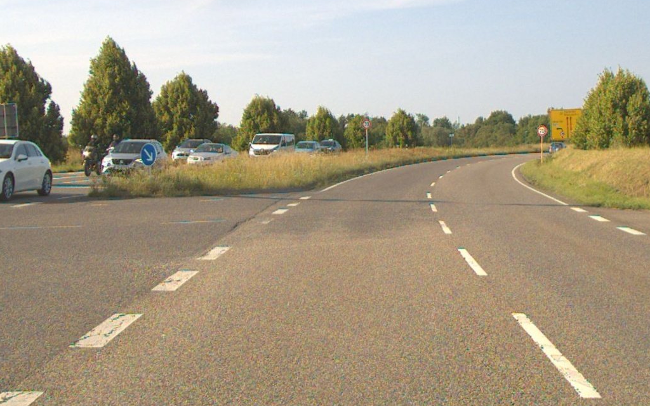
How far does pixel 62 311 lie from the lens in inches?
373

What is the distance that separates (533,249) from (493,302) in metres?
5.53

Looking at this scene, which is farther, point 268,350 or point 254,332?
point 254,332

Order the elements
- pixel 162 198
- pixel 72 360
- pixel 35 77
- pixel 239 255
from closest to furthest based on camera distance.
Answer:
1. pixel 72 360
2. pixel 239 255
3. pixel 162 198
4. pixel 35 77

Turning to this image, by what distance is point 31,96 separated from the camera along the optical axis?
66771mm

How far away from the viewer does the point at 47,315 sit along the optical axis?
921 cm

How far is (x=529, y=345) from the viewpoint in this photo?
7921mm

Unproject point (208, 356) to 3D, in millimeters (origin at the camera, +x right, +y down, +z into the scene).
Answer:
(-834, 1051, 7485)

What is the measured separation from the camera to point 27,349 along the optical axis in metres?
7.65

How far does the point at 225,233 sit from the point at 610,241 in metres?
6.52

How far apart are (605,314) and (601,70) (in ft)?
228

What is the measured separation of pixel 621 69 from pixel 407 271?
2049 inches

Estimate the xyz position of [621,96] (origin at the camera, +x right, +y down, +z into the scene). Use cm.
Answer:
(1764, -600, 6003)

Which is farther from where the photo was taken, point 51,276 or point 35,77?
point 35,77

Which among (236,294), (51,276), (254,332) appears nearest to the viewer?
(254,332)

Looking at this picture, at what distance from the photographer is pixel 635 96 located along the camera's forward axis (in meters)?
59.3

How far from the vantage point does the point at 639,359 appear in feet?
24.4

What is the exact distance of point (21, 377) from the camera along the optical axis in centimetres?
683

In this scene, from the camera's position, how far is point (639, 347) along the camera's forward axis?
7904 mm

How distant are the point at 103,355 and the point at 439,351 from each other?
8.02ft

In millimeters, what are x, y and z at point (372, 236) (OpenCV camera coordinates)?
(797, 531, 17121)

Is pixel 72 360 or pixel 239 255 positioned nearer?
pixel 72 360

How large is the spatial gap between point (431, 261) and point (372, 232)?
4514mm
